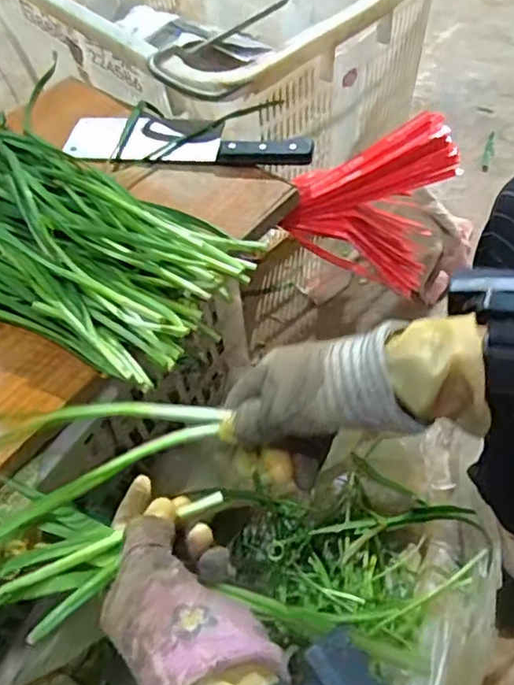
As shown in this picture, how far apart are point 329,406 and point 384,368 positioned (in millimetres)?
40

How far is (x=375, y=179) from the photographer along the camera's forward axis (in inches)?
24.79

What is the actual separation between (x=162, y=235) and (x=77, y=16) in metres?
0.411

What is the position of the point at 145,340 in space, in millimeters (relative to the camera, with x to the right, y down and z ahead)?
(-86, -2, 479)

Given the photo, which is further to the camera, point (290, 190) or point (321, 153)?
point (321, 153)

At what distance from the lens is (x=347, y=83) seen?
2.563 feet

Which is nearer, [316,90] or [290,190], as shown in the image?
[290,190]

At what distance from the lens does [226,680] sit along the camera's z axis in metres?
0.302

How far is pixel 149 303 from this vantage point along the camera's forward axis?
482 mm

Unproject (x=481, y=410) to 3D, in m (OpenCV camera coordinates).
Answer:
(0.127, 0.038, 0.342)

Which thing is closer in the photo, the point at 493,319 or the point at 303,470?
the point at 493,319

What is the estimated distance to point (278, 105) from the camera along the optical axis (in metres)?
0.723

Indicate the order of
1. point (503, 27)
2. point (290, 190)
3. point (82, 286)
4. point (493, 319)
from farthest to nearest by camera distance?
1. point (503, 27)
2. point (290, 190)
3. point (82, 286)
4. point (493, 319)

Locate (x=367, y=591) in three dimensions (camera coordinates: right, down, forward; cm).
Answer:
(11.4, 25.6, 64.2)

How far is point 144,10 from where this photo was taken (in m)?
1.071

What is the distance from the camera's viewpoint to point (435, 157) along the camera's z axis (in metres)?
0.630

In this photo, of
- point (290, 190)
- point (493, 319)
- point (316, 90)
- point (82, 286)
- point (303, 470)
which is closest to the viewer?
point (493, 319)

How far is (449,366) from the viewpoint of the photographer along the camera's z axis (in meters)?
0.333

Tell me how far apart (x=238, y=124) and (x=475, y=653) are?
59.4 cm

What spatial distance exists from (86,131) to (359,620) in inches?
22.84

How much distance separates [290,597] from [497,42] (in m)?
1.116

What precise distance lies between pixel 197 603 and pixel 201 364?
0.878 ft

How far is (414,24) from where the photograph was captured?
79.6 centimetres
